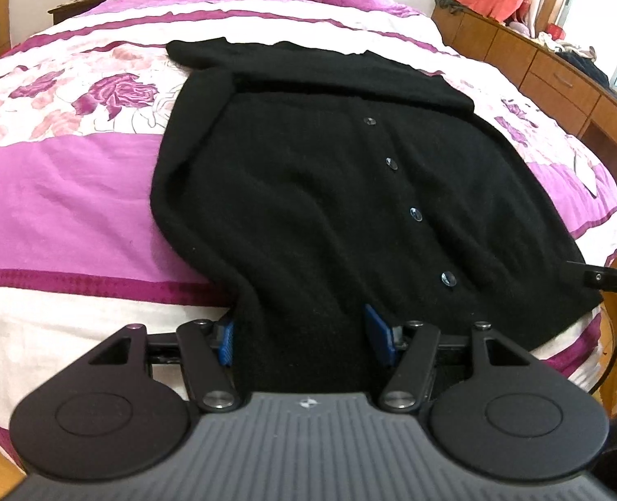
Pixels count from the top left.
- range to point (143, 341): 81 millimeters
- point (357, 324) observed depth: 147 millimeters
- point (556, 187) camera depth: 335 millimeters
- nearer to lens (point (428, 74) / point (406, 234)): Point (406, 234)
- farther object (point (319, 0) | point (555, 219)): Point (319, 0)
- Distance (point (143, 341), point (357, 324)): 99 millimeters
